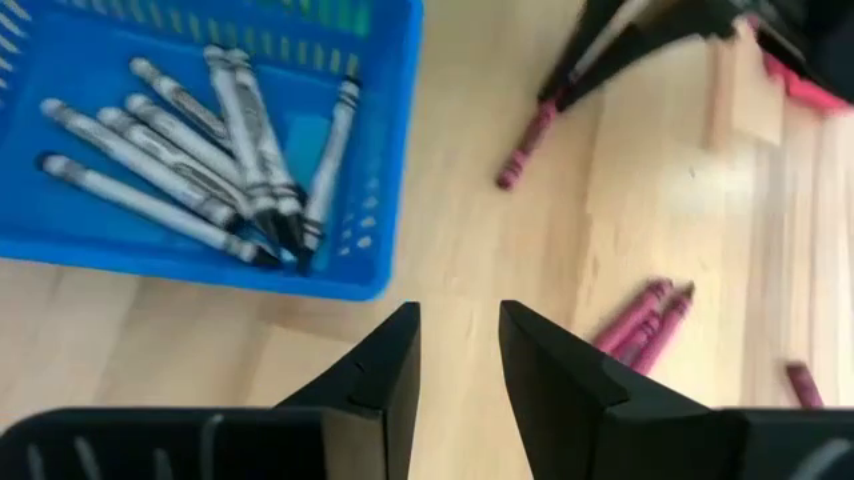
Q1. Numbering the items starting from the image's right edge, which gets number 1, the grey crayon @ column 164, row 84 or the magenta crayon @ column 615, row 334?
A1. the magenta crayon

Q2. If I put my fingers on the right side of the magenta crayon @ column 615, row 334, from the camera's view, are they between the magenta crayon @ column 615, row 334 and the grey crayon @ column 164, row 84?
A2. no

